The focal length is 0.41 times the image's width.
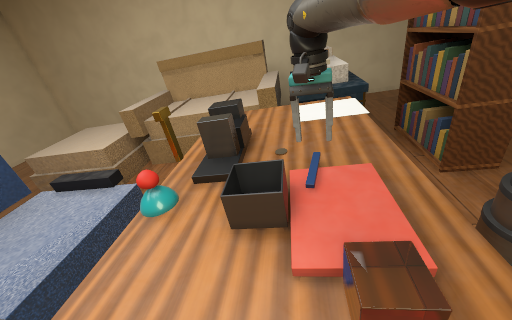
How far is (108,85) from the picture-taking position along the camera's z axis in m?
3.973

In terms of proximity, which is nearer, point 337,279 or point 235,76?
point 337,279

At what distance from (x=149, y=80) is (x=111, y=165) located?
2167 mm

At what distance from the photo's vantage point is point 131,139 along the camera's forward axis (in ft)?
8.373

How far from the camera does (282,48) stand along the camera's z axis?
3.341m

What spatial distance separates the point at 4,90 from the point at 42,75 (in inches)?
26.99

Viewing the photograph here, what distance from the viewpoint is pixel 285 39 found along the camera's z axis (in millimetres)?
3277

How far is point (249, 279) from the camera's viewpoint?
0.361m

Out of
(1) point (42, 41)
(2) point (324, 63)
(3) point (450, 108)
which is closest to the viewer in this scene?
(2) point (324, 63)

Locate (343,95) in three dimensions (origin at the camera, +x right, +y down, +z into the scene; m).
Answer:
(0.691, -0.509, 1.744)

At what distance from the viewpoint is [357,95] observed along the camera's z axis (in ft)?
5.680

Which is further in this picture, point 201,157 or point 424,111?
point 424,111

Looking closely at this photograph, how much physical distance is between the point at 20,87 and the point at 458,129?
585.0cm

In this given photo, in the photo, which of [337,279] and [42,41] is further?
[42,41]

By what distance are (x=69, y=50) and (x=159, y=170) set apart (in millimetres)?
3128

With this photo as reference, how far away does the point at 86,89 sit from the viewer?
159.99 inches

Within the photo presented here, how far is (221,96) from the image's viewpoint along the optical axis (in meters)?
2.812

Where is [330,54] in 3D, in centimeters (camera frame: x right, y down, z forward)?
(76.7, -108.7, 227.5)

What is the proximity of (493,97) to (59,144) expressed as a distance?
396.0cm

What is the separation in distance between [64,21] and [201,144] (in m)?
4.409

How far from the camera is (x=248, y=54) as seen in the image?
8.610ft

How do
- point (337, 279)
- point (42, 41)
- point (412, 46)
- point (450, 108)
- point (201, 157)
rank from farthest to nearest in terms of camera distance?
point (42, 41) → point (412, 46) → point (450, 108) → point (201, 157) → point (337, 279)

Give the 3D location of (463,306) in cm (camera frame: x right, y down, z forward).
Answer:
(26.1, 18.4, 27.8)
